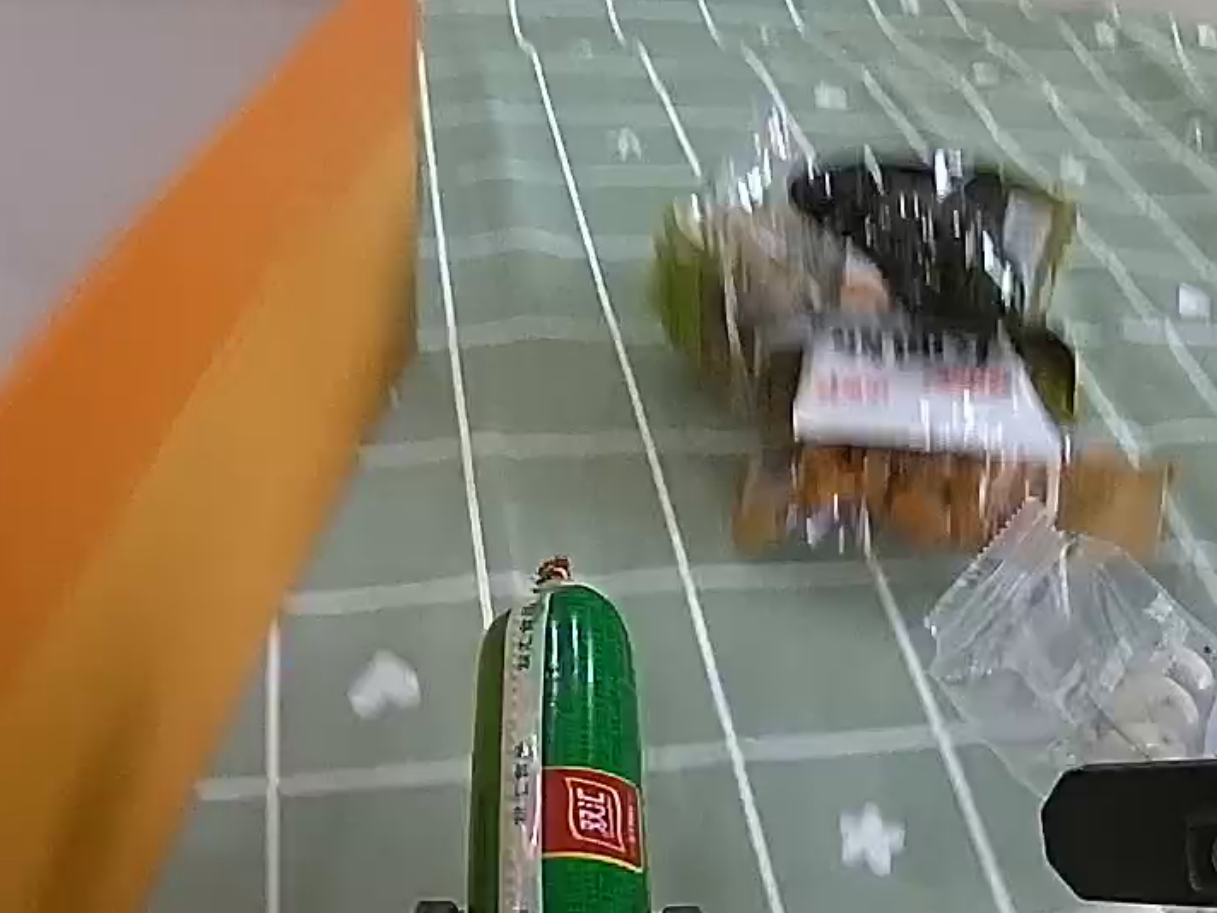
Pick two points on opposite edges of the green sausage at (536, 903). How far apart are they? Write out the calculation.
Actual span ~ 2.0 cm
Opposite edges: (470, 903), (650, 903)
Apparent span = 650 - 470 = 180 px
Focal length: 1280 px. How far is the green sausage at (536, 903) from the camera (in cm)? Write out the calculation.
Depth = focal length * actual span / apparent span = 1280 * 2.0 / 180 = 14.2 cm
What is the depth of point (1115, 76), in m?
0.544
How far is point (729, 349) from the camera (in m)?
0.314
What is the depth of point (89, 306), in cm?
16.0
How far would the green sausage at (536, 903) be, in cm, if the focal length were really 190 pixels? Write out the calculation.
Depth = focal length * actual span / apparent span = 190 * 2.0 / 180 = 2.1 cm
